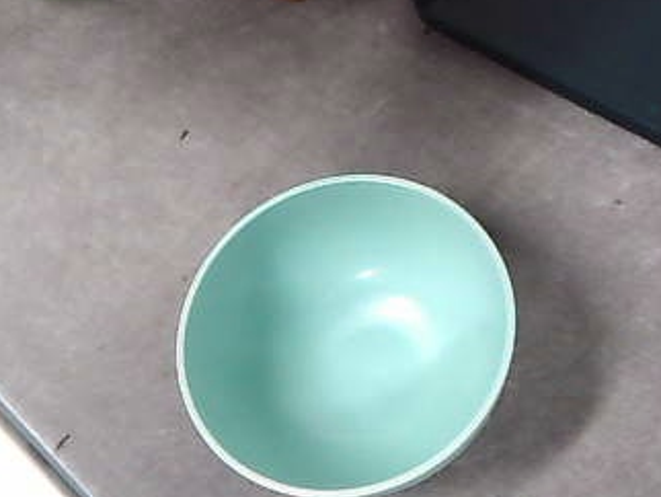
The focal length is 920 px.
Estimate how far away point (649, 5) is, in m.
0.376
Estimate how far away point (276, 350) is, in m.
0.374
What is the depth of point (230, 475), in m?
0.376
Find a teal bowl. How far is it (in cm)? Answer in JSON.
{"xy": [347, 325], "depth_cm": 37.4}
